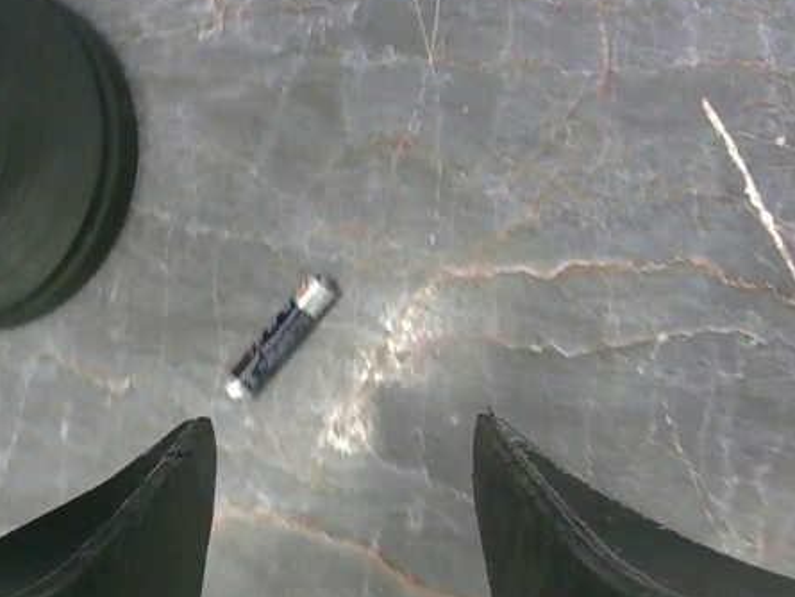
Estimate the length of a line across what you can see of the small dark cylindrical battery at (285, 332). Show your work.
Real size: about 4.7 cm
Opposite edges: (231, 397), (331, 278)
Size in the image = sqrt((331 - 231)^2 + (397 - 278)^2) = 155 px
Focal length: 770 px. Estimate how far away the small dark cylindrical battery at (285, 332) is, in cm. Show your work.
Depth = focal length * real size / size in the image = 770 * 4.7 / 155 = 23.3 cm
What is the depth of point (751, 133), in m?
0.199
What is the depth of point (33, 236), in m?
0.232
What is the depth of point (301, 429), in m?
0.229
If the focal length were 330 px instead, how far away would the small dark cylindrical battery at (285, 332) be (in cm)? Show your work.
Depth = focal length * real size / size in the image = 330 * 4.7 / 155 = 10.0 cm
